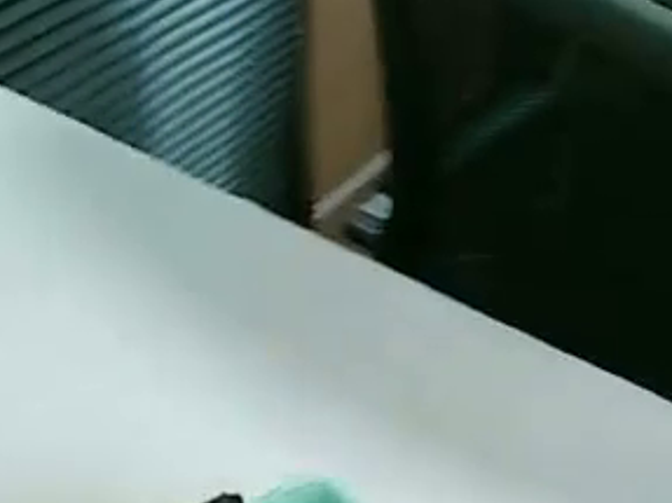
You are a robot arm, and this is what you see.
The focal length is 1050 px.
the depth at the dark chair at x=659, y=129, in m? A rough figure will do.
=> 0.49 m
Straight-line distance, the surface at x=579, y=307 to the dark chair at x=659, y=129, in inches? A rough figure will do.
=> 6 in
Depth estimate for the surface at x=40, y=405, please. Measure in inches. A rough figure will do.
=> 19 in
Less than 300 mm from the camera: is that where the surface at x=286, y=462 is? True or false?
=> false
